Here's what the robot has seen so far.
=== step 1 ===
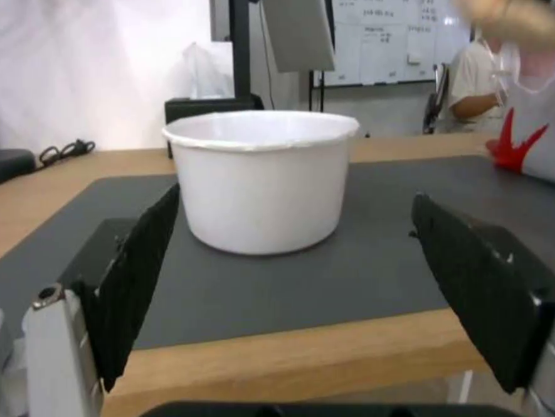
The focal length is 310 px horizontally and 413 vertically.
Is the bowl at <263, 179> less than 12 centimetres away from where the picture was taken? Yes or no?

no

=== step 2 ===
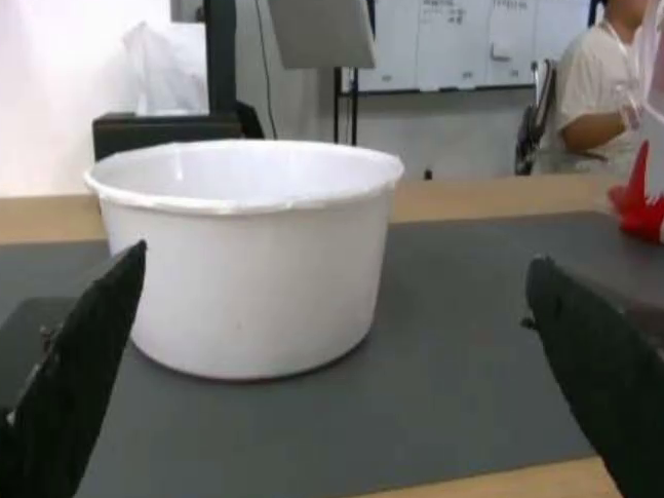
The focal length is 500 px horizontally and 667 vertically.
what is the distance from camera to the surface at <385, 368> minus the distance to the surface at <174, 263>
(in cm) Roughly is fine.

about 5 centimetres

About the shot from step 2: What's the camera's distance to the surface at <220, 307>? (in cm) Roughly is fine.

about 30 centimetres

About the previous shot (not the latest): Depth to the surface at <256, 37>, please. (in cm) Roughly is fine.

about 285 centimetres

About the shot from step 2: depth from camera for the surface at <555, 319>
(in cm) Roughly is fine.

about 12 centimetres

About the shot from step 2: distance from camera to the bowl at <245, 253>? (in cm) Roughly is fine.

about 29 centimetres

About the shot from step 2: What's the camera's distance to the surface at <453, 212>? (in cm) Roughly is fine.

about 70 centimetres

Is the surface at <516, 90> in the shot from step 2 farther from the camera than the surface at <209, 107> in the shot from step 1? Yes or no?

yes

